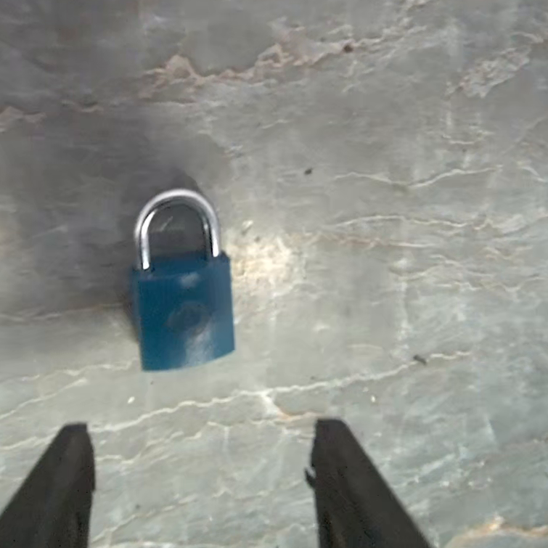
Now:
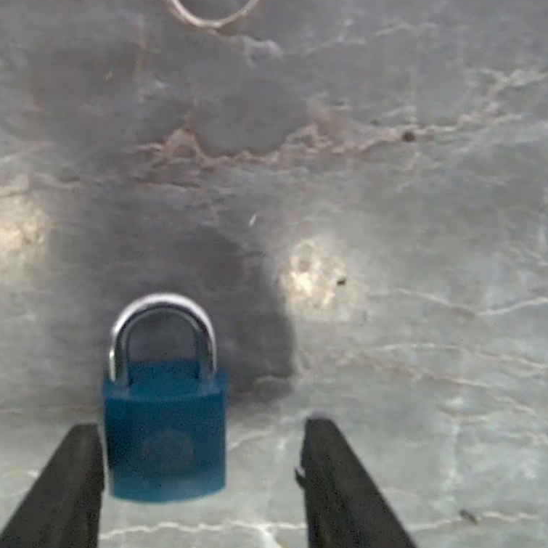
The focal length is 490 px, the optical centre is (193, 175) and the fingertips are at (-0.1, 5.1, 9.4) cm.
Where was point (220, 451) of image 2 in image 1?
[229, 322]
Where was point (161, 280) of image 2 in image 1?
[169, 184]
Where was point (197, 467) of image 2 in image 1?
[213, 333]
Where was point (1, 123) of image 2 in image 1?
[32, 60]
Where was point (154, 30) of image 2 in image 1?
out of view
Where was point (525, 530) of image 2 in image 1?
[462, 366]
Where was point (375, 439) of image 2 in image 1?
[344, 302]
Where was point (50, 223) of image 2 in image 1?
[76, 143]
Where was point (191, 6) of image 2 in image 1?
out of view
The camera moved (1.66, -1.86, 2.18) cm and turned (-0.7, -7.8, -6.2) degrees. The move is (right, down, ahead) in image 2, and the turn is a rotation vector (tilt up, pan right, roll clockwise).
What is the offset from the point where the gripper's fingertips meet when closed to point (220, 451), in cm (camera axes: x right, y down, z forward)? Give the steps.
Same point in image 1: (229, 322)
Lens distortion: small
With the camera's turn undone = (229, 322) rotated by (0.7, 7.8, 6.2) degrees = (281, 325)
Parallax in y = 325 - 451 = -126 px
Pixels from centre = 325 - 175 = 150 px
Depth = (focal length × move down - pixels from centre × move ahead) / parallax = (490 × (-1.86) - 150 × 2.18) / (-126) = (-911.4 - 327) / (-126) = -1238.4 / (-126) = 9.8 cm
Right of the camera ≈ 0.5 cm
Down from the camera ≈ 5.2 cm
From the fingertips = (right, down, depth) - fingertips = (0.5, 5.2, 9.8) - (-0.1, 5.1, 9.4) = (0.6, 0.1, 0.4) cm
Would the fingertips close on that exact spot? yes
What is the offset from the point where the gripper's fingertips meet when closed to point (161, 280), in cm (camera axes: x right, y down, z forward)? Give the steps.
Same point in image 1: (169, 184)
Lens distortion: small
With the camera's turn undone = (169, 184) rotated by (0.7, 7.8, 6.2) degrees = (235, 179)
Parallax in y = 179 - 280 = -101 px
Pixels from centre = 179 - 175 = 4 px
Depth = (focal length × move down - pixels from centre × move ahead) / parallax = (490 × (-1.86) - 4 × 2.18) / (-101) = (-911.4 - 8.72) / (-101) = -920.12 / (-101) = 9.1 cm
Right of the camera ≈ -0.6 cm
Down from the camera ≈ 1.8 cm
From the fingertips = (right, down, depth) - fingertips = (-0.6, 1.8, 9.1) - (-0.1, 5.1, 9.4) = (-0.5, -3.3, -0.3) cm
Would the fingertips close on that exact spot? no
